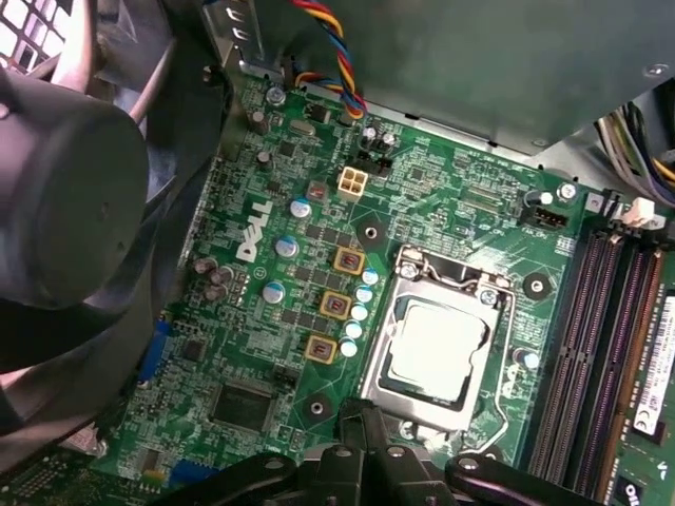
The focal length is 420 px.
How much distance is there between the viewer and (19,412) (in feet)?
0.267

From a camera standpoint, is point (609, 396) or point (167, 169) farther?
point (609, 396)

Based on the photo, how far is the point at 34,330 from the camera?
86 mm

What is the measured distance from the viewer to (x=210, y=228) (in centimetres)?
17.3

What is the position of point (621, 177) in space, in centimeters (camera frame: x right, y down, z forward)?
(13.0, -3.7, 18.9)

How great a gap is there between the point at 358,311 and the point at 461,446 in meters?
0.072

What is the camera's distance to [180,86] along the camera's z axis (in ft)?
0.342

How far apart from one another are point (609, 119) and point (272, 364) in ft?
0.577

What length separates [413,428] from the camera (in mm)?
171

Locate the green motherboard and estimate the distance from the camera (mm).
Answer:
(264, 349), 171 mm

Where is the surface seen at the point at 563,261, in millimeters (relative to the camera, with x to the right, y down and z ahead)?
(99, 2, 182)

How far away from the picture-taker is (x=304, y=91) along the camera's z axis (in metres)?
0.181

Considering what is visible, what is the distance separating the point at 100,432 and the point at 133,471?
0.084 ft

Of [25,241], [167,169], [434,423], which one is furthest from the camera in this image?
[434,423]

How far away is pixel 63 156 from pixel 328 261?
0.393 ft

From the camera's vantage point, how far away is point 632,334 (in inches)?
6.89

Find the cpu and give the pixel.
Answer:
(439, 349)

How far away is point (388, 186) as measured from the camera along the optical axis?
0.588 feet

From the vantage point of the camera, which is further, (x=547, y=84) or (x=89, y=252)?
(x=547, y=84)
